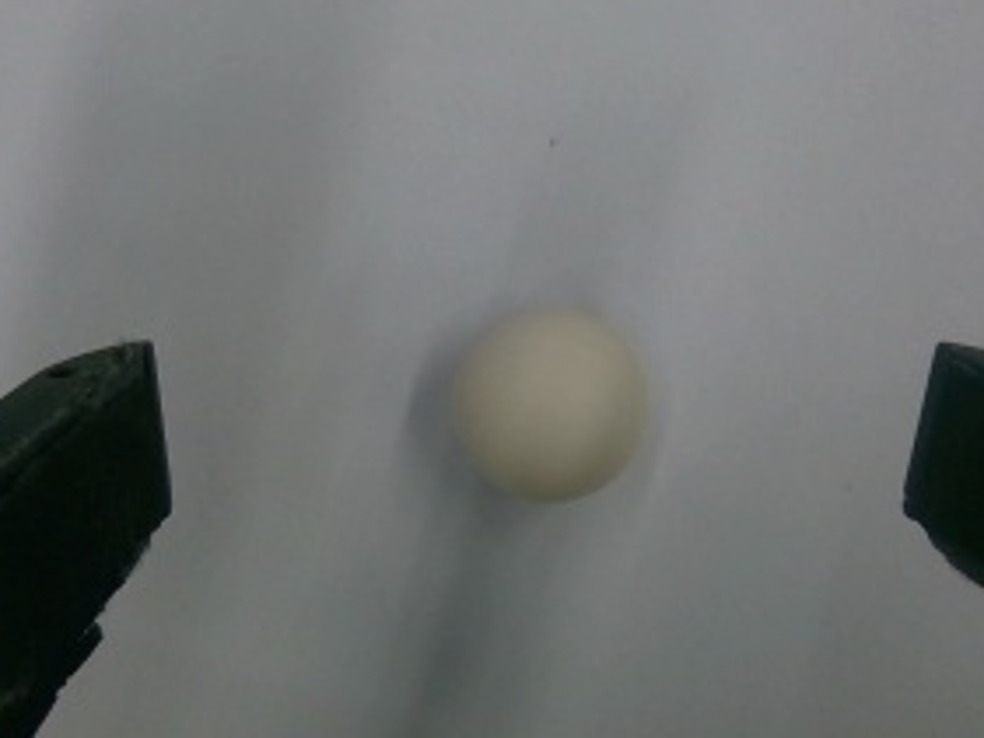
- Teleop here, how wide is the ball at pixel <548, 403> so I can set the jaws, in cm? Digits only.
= 3.7
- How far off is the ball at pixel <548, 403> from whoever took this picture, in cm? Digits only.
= 13.8
